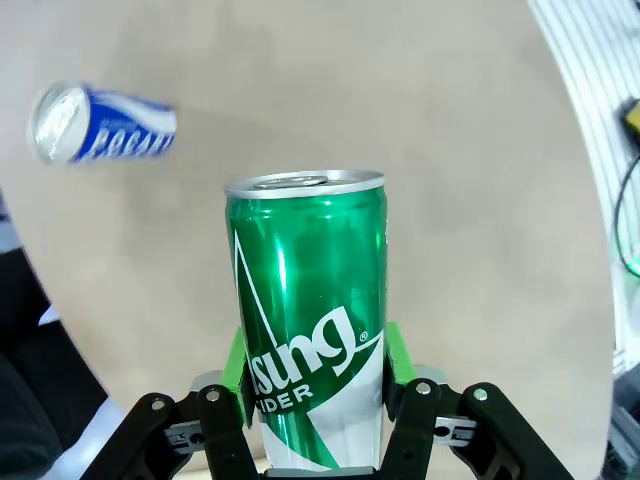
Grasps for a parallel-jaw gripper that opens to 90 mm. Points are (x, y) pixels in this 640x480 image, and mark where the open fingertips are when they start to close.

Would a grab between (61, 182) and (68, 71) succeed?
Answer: Yes

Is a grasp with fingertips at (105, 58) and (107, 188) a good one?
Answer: Yes

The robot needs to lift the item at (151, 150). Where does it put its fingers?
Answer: [[80, 178], [94, 72]]

